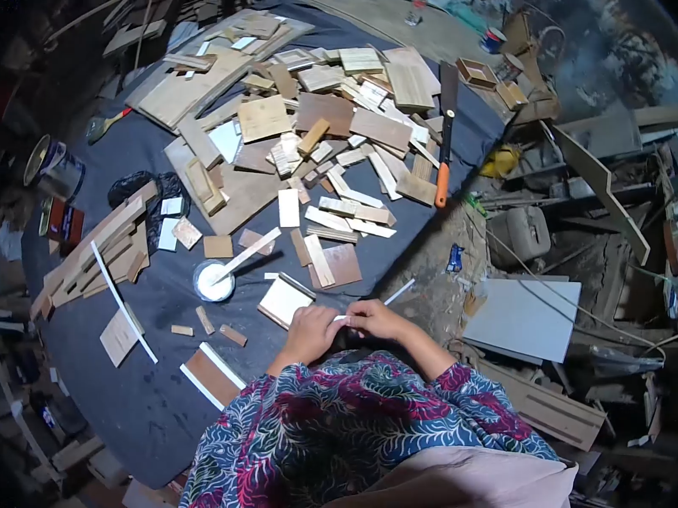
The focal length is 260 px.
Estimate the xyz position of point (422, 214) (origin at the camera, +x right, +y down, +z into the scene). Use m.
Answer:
(0.216, -0.104, 0.647)

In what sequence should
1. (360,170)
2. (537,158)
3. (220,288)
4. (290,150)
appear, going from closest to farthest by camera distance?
(220,288)
(290,150)
(360,170)
(537,158)

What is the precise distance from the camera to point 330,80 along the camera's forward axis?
23.76 inches

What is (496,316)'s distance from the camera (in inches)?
45.34

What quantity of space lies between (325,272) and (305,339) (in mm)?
189

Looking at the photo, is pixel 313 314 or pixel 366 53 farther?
pixel 366 53

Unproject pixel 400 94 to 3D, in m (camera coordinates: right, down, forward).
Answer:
(0.167, -0.450, 0.616)

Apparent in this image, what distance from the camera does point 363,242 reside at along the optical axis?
611mm

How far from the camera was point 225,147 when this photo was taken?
58.3 cm

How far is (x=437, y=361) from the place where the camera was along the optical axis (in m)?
0.375

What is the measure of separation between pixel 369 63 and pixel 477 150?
17.05 inches

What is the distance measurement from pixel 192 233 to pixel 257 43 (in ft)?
2.286

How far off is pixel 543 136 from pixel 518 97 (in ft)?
2.462

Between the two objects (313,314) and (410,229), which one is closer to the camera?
(313,314)

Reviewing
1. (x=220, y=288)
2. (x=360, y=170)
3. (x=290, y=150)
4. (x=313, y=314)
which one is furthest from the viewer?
(x=360, y=170)

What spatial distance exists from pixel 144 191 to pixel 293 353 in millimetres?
584

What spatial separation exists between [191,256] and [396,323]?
1.625 ft

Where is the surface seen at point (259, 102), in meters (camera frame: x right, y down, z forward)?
(-0.205, -0.383, 0.556)

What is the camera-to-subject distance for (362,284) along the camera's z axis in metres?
0.590

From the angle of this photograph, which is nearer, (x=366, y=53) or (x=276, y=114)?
(x=276, y=114)

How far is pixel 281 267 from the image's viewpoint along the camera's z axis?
58.1 centimetres

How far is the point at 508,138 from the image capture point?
1381 mm

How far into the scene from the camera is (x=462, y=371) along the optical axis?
0.357 m
